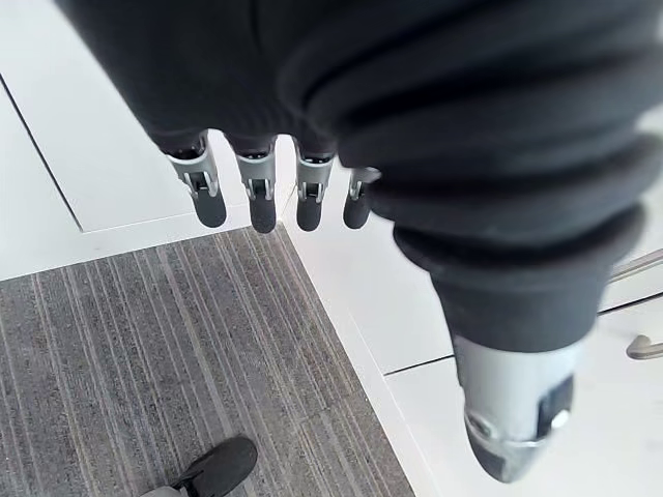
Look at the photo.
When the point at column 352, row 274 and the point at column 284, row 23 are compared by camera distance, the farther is the point at column 352, row 274.
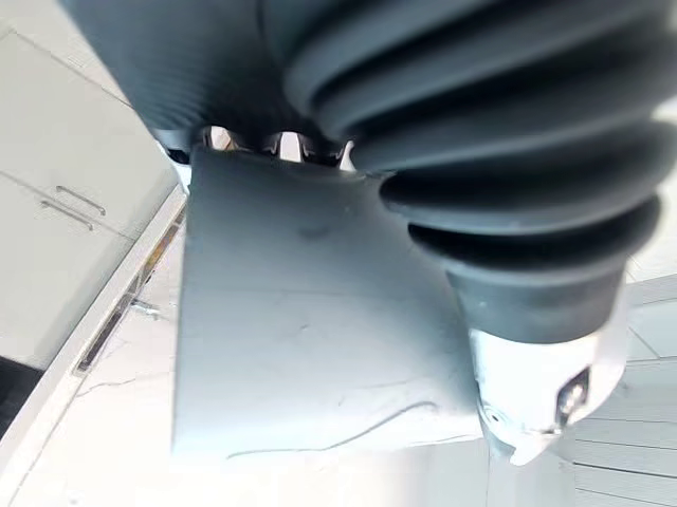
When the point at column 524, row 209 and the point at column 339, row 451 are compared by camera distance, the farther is the point at column 339, row 451.
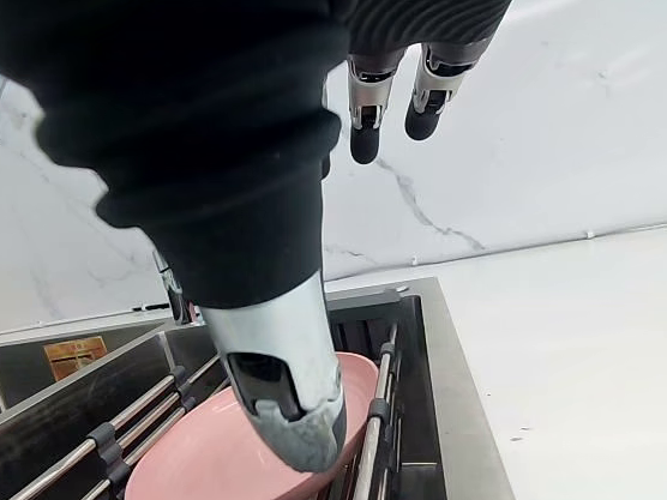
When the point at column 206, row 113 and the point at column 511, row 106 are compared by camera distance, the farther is the point at column 511, row 106.
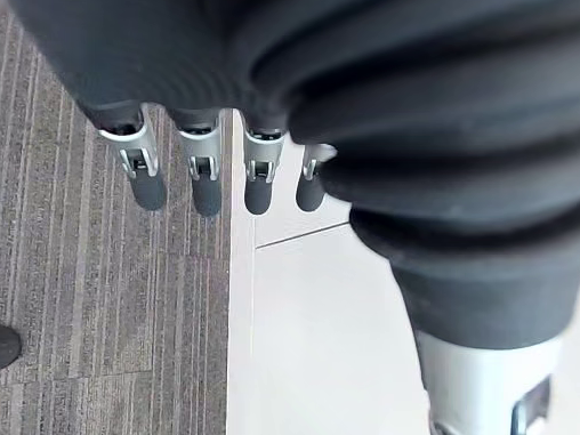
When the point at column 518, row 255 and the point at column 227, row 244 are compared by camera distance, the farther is the point at column 227, row 244.
